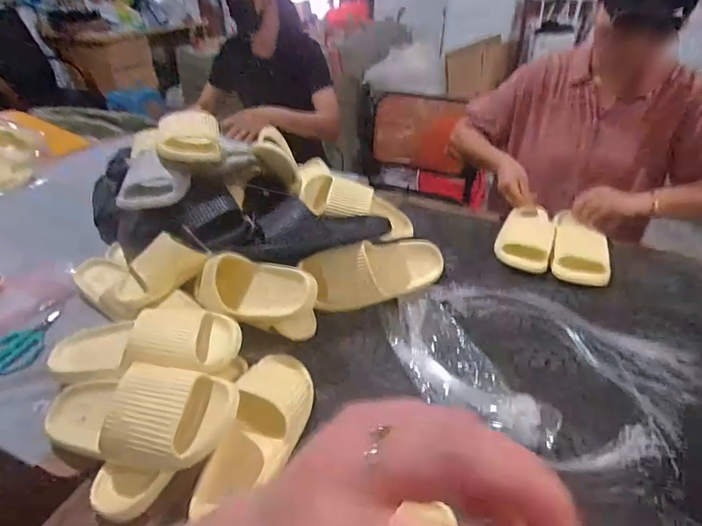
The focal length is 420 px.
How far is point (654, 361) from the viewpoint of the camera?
0.655 meters

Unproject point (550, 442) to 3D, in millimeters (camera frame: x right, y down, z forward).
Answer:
(251, 225, 529)

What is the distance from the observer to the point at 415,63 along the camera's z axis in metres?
2.359

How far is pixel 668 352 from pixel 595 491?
11.66 inches

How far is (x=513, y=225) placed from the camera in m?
0.955

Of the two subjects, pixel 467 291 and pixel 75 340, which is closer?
pixel 75 340

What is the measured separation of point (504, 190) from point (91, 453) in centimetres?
92.5

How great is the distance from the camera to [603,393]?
610 mm

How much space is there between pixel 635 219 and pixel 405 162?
139.6cm

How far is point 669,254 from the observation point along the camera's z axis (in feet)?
2.942

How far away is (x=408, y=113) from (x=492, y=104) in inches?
41.57

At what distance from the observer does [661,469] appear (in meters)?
0.516

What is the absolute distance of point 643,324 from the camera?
2.375ft

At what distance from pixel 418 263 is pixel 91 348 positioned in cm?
53.5

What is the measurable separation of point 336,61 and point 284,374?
1989mm

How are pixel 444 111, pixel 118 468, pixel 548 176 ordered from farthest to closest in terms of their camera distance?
pixel 444 111
pixel 548 176
pixel 118 468

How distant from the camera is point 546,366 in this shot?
0.652 m

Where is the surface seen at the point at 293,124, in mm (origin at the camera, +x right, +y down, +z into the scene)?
(-180, -434, 1315)

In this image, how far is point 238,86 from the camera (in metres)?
1.394

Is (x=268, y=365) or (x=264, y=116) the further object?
(x=264, y=116)

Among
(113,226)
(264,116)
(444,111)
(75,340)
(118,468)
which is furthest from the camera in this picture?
(444,111)

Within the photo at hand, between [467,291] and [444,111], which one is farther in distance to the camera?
[444,111]

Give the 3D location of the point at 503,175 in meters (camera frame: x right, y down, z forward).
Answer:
(0.371, -0.213, 1.027)
